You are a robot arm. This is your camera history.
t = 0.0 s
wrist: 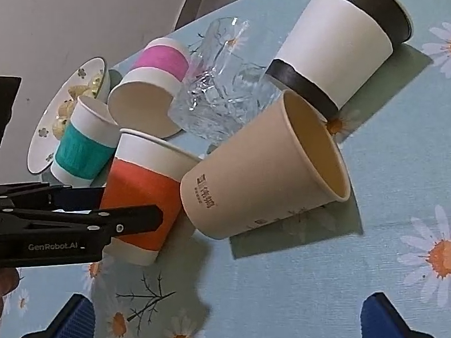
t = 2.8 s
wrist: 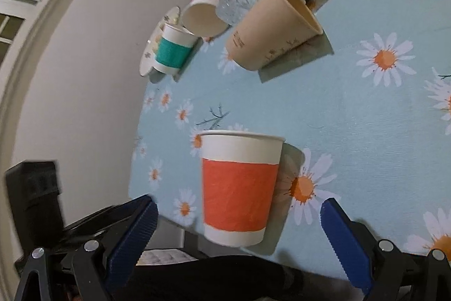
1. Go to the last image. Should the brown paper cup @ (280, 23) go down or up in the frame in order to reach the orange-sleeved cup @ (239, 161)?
down
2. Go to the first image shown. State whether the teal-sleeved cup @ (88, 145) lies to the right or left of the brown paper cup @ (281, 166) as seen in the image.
left
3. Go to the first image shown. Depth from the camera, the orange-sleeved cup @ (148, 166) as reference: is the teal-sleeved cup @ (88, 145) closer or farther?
farther
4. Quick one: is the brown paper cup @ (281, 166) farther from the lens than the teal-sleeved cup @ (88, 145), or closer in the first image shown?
closer
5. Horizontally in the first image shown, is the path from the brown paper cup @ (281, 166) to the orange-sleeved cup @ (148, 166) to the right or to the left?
left
